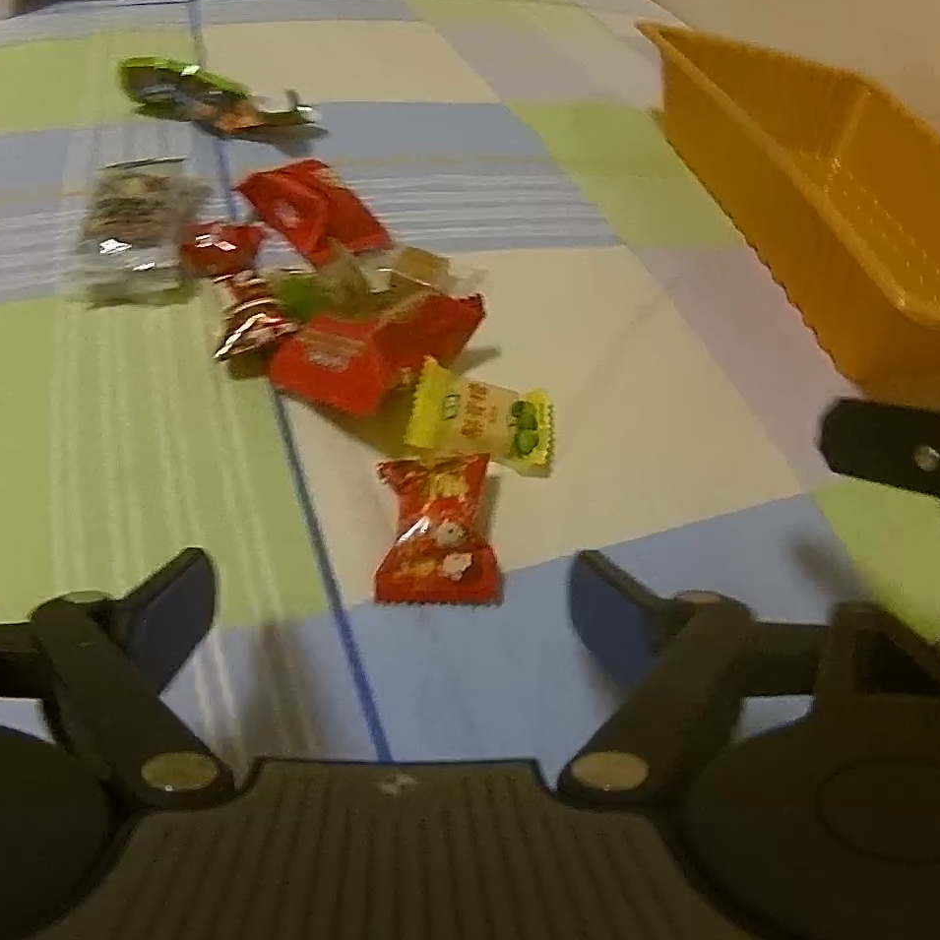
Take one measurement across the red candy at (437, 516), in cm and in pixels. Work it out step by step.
True span ~ 4.1 cm
Opposite edges: (437, 460), (437, 602)
Span in pixels = 602 - 460 = 142 px
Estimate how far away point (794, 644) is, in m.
0.08
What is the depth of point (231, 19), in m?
0.48
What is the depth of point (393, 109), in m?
0.40
